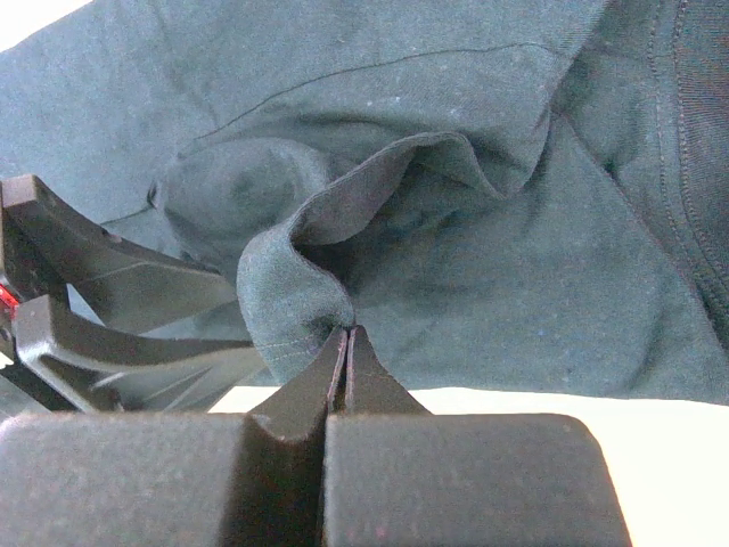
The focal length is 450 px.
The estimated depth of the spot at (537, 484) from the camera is 3.1 cm.
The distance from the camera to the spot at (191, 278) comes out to 24.0 cm.
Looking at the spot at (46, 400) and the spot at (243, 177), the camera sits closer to the spot at (46, 400).
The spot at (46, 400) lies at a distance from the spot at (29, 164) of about 23.6 cm.
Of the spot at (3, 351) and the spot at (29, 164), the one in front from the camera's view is the spot at (3, 351).
